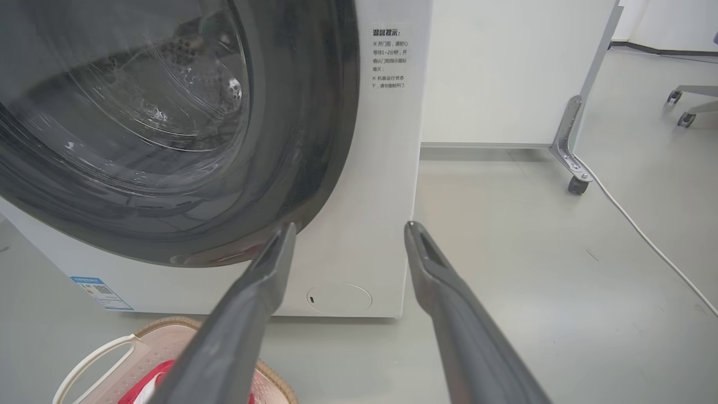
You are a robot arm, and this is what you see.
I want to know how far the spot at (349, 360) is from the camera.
Looking through the camera, the spot at (349, 360) is about 50.6 cm away.

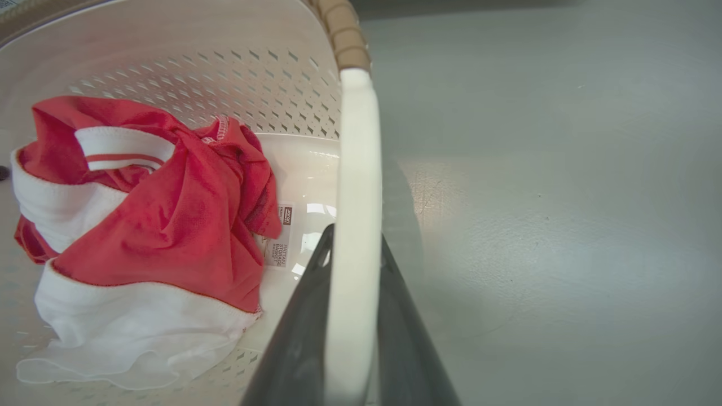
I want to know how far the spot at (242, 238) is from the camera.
Looking through the camera, the spot at (242, 238) is about 21.2 cm away.

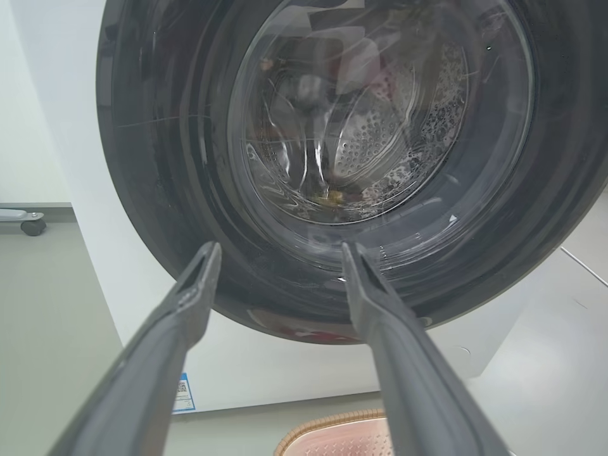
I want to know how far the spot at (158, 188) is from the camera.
Looking through the camera, the spot at (158, 188) is about 26.6 cm away.

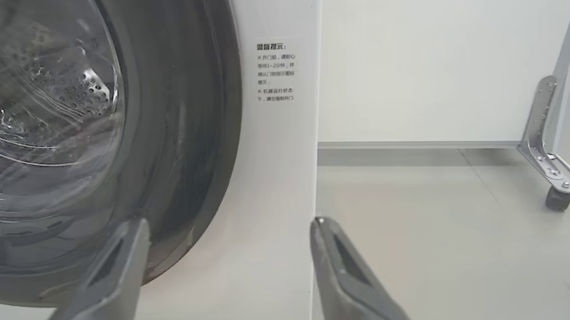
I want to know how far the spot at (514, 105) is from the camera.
Looking through the camera, the spot at (514, 105) is about 103.2 cm away.

